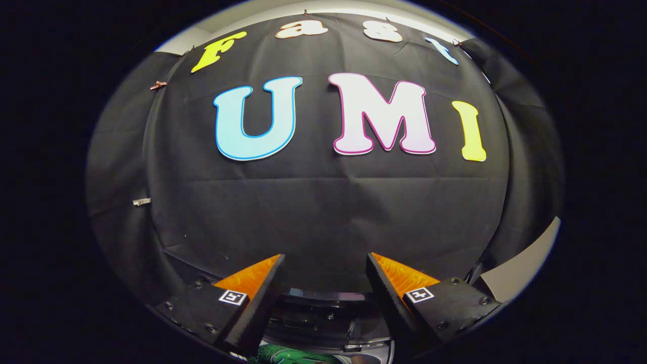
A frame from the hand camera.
[INFO] point (189,199) observed depth: 486mm
[INFO] viewer distance to point (420,93): 426mm
[INFO] sensor-to-point (355,134) distance: 459mm
[INFO] depth to point (188,208): 493mm
